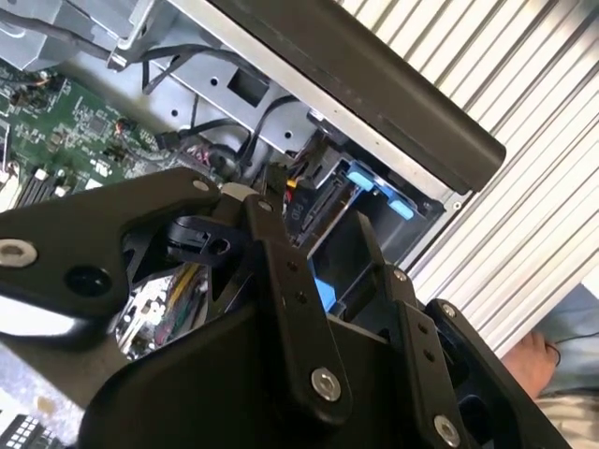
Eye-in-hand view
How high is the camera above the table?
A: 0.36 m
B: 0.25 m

A

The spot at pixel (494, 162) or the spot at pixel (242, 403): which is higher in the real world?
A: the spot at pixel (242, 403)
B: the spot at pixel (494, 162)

A

